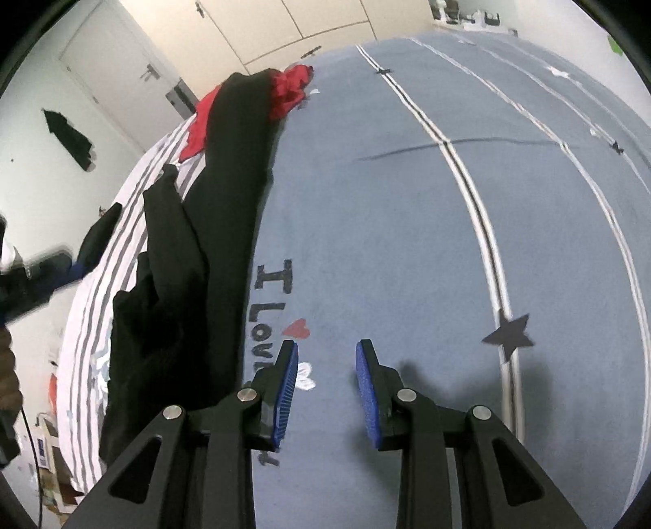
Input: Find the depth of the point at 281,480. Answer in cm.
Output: The distance between the lens and the point at 281,480 is 15.1 cm.
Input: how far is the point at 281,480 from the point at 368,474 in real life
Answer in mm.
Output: As the crow flies, the point at 368,474 to the point at 281,480 is 71 mm.
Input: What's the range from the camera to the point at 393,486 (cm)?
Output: From the lens, the point at 393,486 is about 12.5 cm away.
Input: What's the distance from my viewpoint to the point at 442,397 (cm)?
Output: The camera is separated from the point at 442,397 by 14.2 cm.
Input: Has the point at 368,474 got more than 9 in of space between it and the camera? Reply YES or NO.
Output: NO
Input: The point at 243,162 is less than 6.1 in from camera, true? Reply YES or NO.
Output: NO
